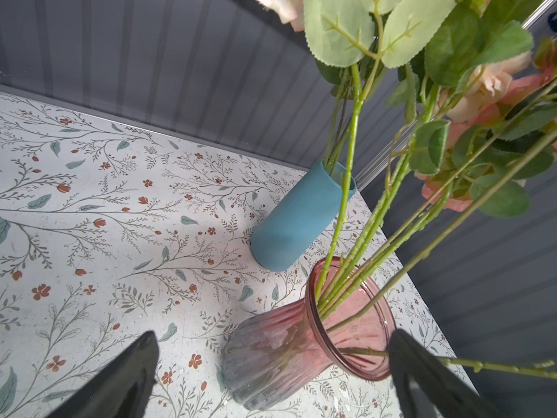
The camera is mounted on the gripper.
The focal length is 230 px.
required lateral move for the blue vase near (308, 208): Right.
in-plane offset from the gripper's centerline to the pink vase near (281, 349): 0.009 m right; 0.144 m down.
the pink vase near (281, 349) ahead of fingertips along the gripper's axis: 0.094 m.
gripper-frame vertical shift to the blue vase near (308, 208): 0.073 m down.
